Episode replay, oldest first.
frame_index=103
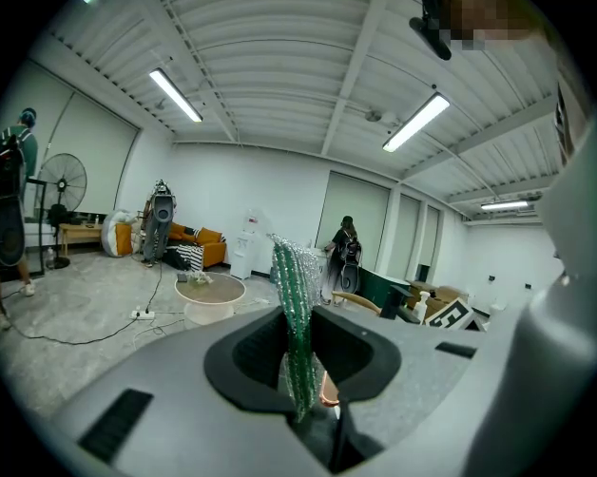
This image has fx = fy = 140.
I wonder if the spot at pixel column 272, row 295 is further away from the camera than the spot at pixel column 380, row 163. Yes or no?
No
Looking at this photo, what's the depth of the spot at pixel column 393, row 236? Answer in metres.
3.00 meters
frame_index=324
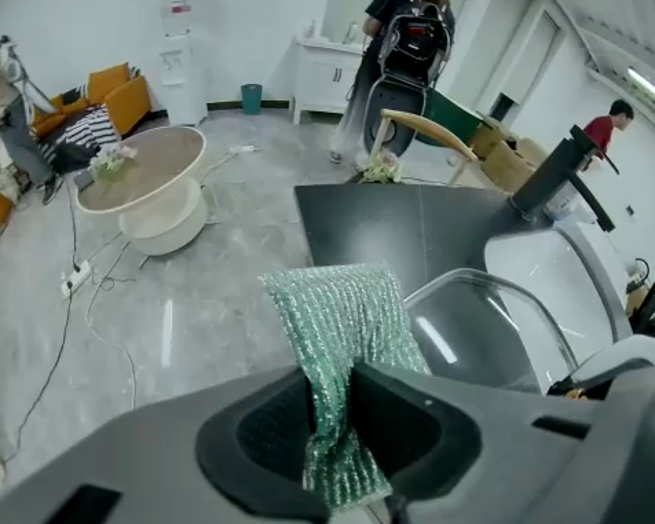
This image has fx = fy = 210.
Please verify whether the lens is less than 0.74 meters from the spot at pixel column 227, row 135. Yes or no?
No
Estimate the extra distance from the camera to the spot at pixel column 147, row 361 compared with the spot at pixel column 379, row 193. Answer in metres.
0.45 meters
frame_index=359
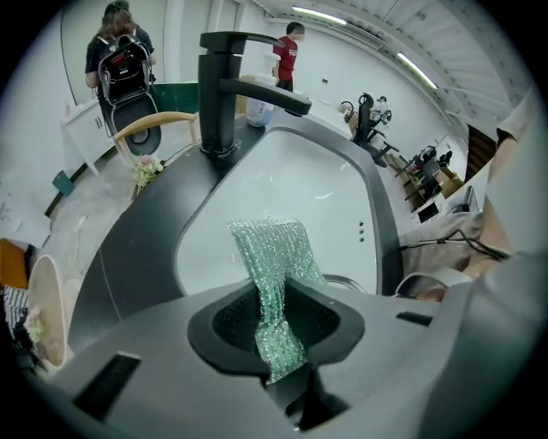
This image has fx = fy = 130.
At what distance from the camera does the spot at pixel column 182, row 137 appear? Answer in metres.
1.18 meters
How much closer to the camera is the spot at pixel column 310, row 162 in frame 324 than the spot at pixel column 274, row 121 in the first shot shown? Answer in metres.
0.58 meters
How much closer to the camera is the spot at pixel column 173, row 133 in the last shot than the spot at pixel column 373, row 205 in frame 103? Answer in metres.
1.93 meters
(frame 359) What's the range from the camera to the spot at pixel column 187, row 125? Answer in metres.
1.27 meters
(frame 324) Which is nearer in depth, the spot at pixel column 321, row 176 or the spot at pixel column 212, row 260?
The spot at pixel column 212, row 260
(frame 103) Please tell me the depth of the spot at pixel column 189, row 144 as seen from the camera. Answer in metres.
2.70 meters
